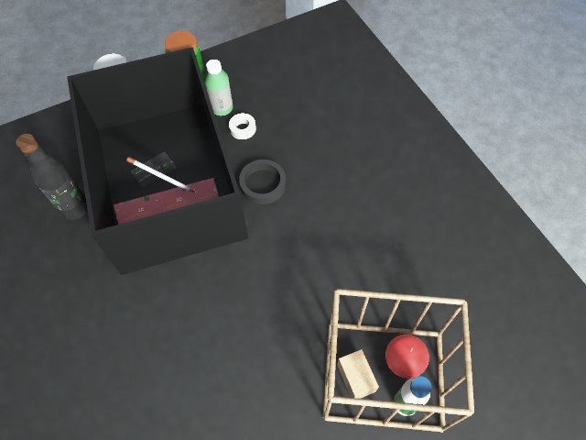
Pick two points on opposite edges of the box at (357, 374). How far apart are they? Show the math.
Physical size ≈ 4.7 cm
Edges: (344, 380), (370, 369)
Size in the image = √((370 - 344)² + (380 - 369)²) = 28 px
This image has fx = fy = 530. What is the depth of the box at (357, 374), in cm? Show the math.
Distance from the camera = focal length × physical size / size in the image = 530 × 4.7 / 28 = 89.0 cm
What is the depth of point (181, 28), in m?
2.669
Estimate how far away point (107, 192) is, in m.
1.115
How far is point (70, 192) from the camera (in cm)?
104.6
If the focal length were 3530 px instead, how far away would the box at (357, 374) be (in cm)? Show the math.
Distance from the camera = focal length × physical size / size in the image = 3530 × 4.7 / 28 = 592.5 cm
